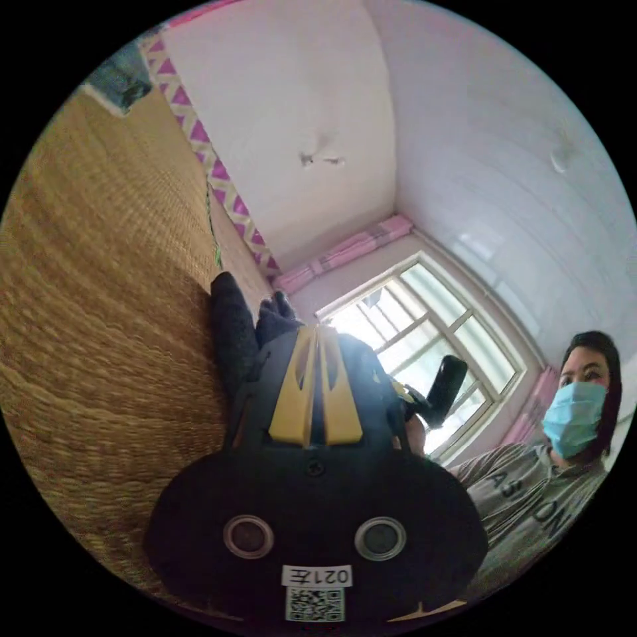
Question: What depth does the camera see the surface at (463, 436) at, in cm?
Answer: 229.0 cm

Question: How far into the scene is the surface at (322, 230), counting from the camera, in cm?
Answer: 353.3 cm

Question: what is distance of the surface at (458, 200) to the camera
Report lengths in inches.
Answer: 88.7 in

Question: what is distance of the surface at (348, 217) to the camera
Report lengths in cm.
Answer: 354.4 cm

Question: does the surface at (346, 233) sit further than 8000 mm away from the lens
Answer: no

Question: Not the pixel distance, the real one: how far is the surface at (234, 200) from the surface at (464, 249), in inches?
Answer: 163.7 in

